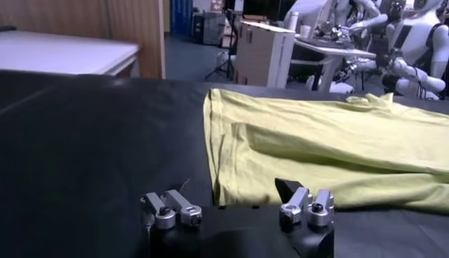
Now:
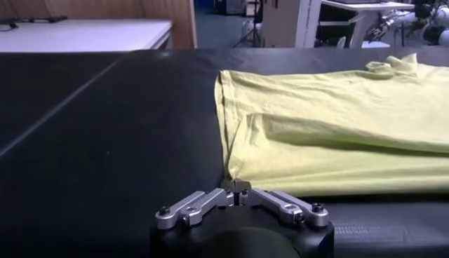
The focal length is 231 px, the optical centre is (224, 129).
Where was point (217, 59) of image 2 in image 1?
[179, 94]
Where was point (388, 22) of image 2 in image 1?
[352, 67]
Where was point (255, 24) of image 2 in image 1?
[230, 56]
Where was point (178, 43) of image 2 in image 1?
[145, 69]
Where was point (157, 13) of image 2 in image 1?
[125, 35]
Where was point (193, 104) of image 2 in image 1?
[136, 157]
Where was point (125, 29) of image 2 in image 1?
[82, 48]
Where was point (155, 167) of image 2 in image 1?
out of view
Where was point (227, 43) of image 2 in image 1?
[201, 72]
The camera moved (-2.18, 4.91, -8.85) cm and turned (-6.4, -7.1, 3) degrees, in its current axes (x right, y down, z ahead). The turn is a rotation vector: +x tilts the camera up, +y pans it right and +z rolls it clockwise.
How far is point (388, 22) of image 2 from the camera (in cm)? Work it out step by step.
Same point in image 1: (352, 67)
Lens distortion: small
Corrected for the turn = (352, 67) rotated by (6.4, 7.1, -3) degrees = (394, 23)
Shift in x = 394 - 388 = 6 px, too small to triangulate
Depth ≈ 194.3 cm
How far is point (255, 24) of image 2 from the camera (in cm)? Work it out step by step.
Same point in image 1: (230, 56)
Lens distortion: small
Corrected for the turn = (230, 56) rotated by (6.4, 7.1, -3) degrees = (255, 25)
Shift in y = 25 - 24 = 1 px, too small to triangulate
Depth ≈ 347.8 cm
